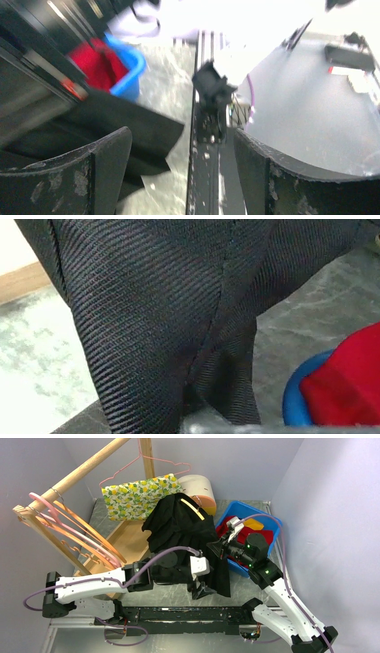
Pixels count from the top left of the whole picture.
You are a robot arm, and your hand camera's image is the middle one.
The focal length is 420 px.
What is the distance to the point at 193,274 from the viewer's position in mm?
87

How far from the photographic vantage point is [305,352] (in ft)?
1.45

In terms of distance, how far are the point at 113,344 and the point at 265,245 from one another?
4.2 cm

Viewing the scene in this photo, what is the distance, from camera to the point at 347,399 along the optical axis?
0.873 ft

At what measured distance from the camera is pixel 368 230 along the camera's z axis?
149 mm

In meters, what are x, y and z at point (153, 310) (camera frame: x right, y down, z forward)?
(-0.007, -0.003, 0.084)

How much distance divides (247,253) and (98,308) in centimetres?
3.4

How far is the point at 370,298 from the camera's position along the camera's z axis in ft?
1.49

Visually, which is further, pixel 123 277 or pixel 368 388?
pixel 368 388

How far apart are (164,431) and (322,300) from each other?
1.348ft

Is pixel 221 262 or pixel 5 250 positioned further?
pixel 5 250

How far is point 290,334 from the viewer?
1.483 feet

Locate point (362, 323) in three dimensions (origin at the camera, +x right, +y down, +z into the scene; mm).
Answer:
(180, -4, 444)

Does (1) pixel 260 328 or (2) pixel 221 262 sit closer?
(2) pixel 221 262

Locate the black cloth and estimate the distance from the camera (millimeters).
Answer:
[173,236], 84 millimeters

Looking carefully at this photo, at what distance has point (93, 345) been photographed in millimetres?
85

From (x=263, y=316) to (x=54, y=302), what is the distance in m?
0.26

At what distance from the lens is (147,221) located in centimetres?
8.2
